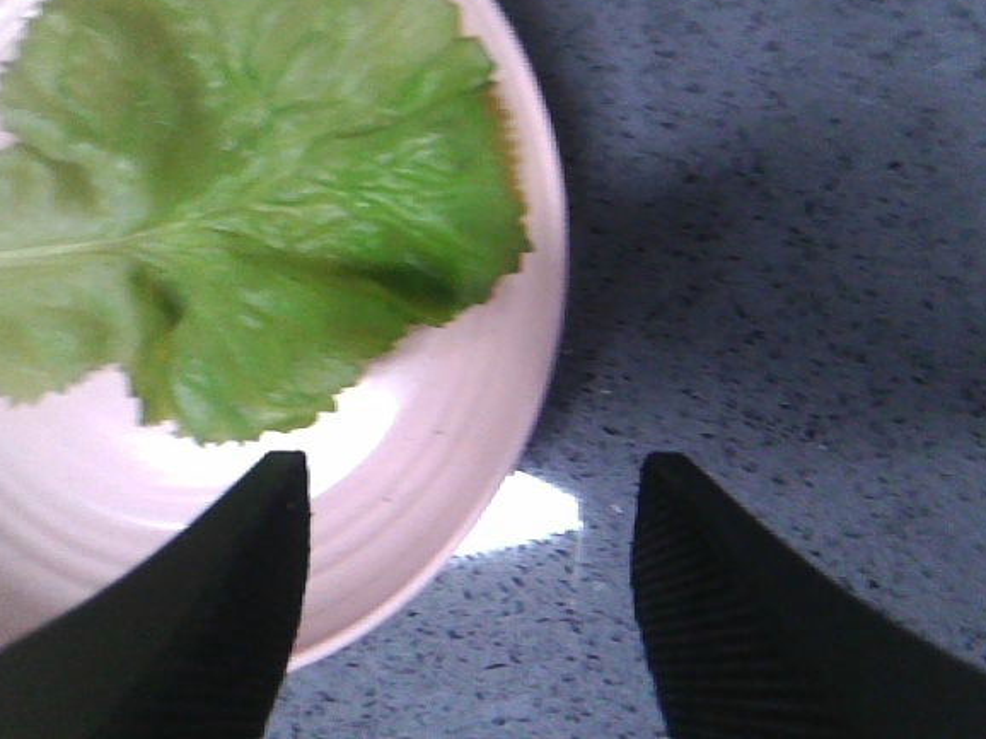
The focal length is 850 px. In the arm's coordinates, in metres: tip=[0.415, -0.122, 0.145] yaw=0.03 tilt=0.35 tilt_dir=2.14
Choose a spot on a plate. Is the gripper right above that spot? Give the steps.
Plate: at (55, 492)
Spot straight below the gripper: (527, 422)
Error right in the image ≈ -0.122 m
Error up in the image ≈ -0.026 m
Image right, in the arm's axes = (cos(yaw), sin(yaw)) = (cos(0.03), sin(0.03)) = (1.000, 0.030)
Image up, in the arm's axes = (-sin(yaw), cos(yaw)) = (-0.030, 1.000)
Move = error right × image right + error up × image up = -0.122 × (1.000, 0.030) + (-0.026) × (-0.030, 1.000) = (-0.121, -0.030) m
New position = tip + move = (0.415, -0.122) + (-0.121, -0.030) = (0.294, -0.152) m
Distance to move = √((-0.121)² + (-0.030)²) = 0.125 m
Lined up (within 0.02 m)? 0.125 ≥ 0.02, so no
